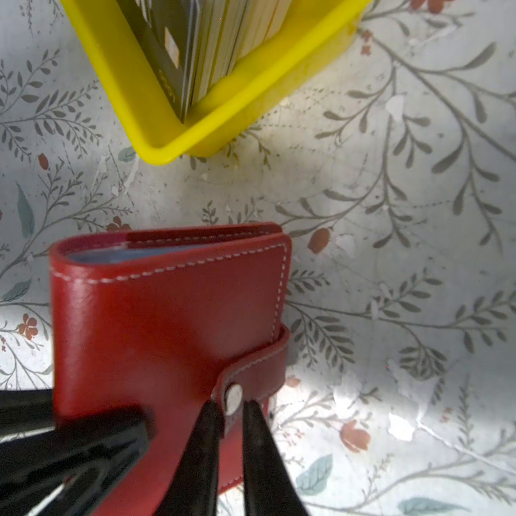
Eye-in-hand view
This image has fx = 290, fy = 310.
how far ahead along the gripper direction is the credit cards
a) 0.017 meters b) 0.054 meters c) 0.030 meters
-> b
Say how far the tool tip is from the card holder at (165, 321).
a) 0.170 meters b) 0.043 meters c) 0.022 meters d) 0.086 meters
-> b
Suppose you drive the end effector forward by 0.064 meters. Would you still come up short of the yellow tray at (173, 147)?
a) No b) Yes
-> a
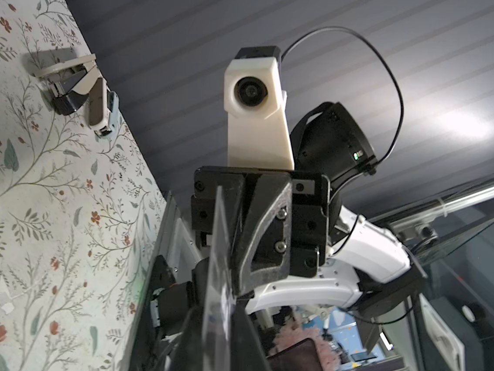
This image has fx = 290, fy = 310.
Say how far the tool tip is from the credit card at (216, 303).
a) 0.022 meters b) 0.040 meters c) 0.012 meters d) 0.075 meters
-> c
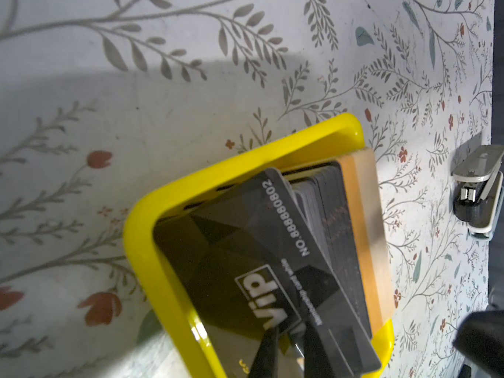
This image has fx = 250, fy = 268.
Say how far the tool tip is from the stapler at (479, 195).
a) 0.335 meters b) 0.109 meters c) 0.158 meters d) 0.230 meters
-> a
